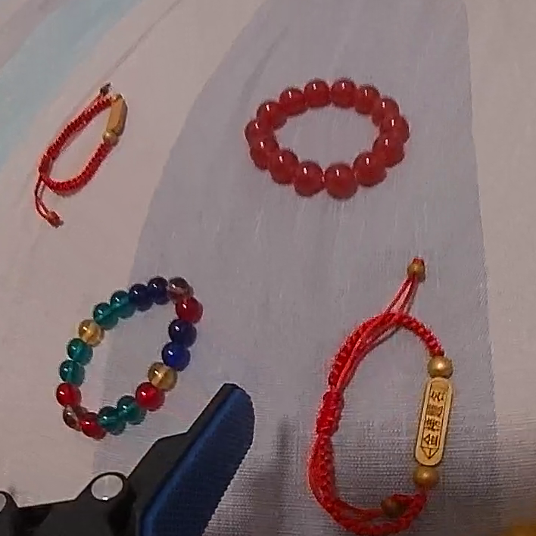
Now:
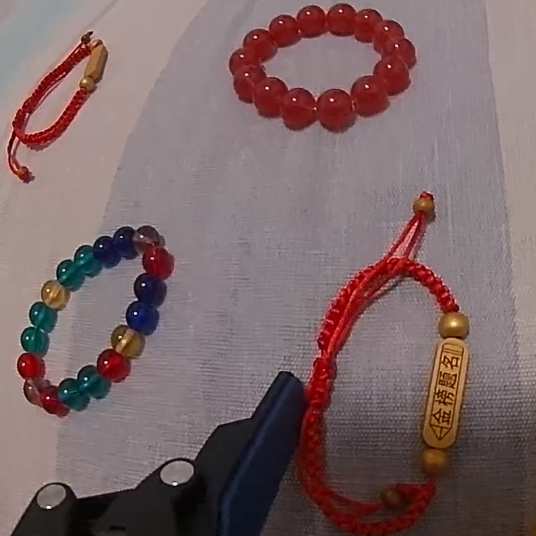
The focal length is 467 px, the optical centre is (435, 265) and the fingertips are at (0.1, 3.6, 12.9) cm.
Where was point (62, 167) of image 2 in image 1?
[90, 215]
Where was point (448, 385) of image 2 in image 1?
[435, 415]
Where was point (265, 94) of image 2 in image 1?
[279, 163]
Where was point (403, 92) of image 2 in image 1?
[398, 165]
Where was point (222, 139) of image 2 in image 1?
[240, 201]
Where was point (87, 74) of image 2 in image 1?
[109, 128]
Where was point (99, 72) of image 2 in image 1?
[120, 126]
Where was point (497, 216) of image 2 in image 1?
[477, 276]
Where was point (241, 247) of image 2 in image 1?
[260, 299]
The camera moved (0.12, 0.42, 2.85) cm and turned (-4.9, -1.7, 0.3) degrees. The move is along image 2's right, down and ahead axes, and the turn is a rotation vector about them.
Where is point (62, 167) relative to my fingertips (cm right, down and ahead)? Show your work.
Same point in image 1: (90, 215)
Lens distortion: too large to triangulate
Estimated depth: about 14.9 cm
Right of the camera: about -16.0 cm
Down from the camera: about -4.2 cm
From the fingertips = (right, down, depth) - fingertips = (-16.0, -4.2, 14.9) - (0.1, 3.6, 12.9) = (-16.1, -7.8, 2.0) cm
Would closing now pinch that exact spot? no
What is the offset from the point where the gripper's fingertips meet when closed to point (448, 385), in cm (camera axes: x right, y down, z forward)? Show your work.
Same point in image 1: (435, 415)
Lens distortion: too large to triangulate
Estimated depth: about 11.5 cm
Right of the camera = (x - centre x) * depth / focal length = (448 - 435) * 11.5 / 467 = 0.3 cm
Down from the camera = (y - centre y) * depth / focal length = (385 - 265) * 11.5 / 467 = 3.0 cm
From the fingertips = (right, down, depth) - fingertips = (0.3, 3.0, 11.5) - (0.1, 3.6, 12.9) = (0.2, -0.6, -1.4) cm
Would closing now pinch that exact spot? yes
